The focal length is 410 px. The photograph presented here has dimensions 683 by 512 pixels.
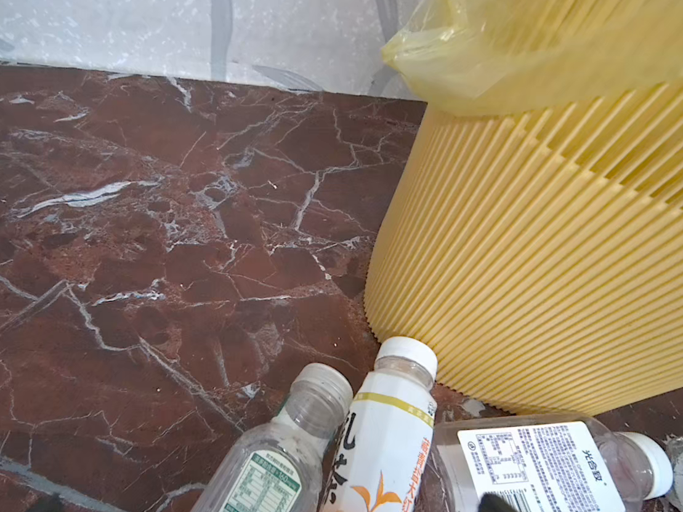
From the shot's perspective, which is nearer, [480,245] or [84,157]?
[480,245]

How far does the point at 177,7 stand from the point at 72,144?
19.1 cm

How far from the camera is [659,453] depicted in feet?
1.00

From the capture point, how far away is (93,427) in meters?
0.25

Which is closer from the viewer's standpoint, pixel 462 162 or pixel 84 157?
pixel 462 162

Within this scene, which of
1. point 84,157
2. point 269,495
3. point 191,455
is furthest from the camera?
point 84,157

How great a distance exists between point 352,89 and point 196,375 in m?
0.41

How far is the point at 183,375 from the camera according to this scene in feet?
0.93

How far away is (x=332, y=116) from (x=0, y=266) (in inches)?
14.59

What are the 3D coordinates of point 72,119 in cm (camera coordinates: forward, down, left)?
(39.8, -13.3, 28.0)

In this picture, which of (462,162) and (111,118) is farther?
(111,118)

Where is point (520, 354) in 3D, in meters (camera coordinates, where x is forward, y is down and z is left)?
(0.280, 0.059, -0.108)

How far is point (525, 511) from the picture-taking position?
25.8cm

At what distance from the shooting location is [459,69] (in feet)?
0.61

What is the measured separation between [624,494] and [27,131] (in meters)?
0.56

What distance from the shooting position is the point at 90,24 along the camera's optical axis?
0.45 meters

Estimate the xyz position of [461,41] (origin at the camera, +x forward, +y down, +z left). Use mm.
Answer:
(193, -84, -48)

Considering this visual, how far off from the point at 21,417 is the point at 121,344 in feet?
0.25

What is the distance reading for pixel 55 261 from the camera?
0.999 ft

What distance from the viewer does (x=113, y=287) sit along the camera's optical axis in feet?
1.00

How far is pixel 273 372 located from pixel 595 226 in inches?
8.34

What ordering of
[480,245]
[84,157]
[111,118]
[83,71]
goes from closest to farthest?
[480,245], [84,157], [111,118], [83,71]

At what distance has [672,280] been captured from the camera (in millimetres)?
204
